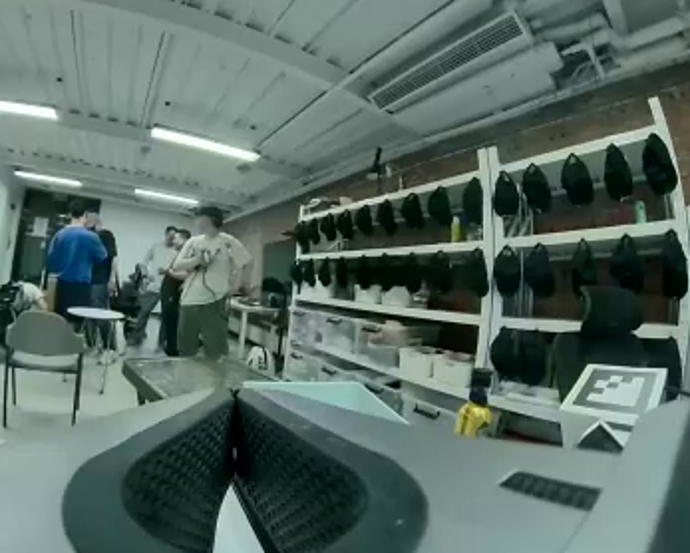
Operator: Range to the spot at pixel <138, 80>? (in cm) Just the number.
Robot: 207
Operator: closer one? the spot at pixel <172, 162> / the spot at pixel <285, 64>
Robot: spot at pixel <285, 64>
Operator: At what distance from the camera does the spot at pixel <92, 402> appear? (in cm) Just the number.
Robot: 172
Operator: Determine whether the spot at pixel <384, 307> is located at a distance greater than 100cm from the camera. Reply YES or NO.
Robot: YES
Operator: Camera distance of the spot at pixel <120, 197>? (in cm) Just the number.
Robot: 388
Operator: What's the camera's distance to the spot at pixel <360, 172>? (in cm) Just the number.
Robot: 384
